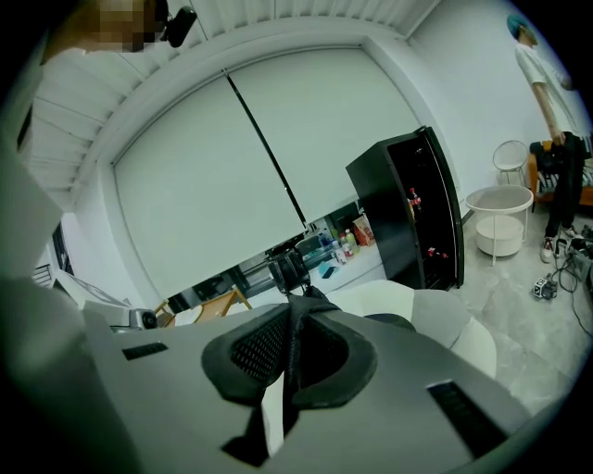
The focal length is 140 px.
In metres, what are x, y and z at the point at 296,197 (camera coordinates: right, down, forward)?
(0.003, -0.277, 1.049)

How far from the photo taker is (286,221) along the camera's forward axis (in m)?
1.07

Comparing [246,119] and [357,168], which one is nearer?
[357,168]

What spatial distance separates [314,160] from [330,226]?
73.2 cm

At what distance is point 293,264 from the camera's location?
3.289ft

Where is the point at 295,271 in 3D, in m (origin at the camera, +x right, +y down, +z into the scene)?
(-0.004, 0.274, 0.993)

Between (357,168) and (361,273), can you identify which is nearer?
(357,168)

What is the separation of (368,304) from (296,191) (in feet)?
2.85

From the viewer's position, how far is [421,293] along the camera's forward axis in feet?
1.43

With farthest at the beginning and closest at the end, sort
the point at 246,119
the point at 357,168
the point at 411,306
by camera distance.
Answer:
the point at 246,119 → the point at 357,168 → the point at 411,306

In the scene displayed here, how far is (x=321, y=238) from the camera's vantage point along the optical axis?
147.5cm

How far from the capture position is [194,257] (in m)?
1.06

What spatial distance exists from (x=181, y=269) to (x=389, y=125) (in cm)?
239.8

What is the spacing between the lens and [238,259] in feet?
3.56

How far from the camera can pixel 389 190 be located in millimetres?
565

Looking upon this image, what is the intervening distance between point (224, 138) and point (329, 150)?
0.86 metres

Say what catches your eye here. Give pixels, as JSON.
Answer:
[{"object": "armchair", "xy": [435, 315]}]

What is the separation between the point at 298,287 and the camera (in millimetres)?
1010
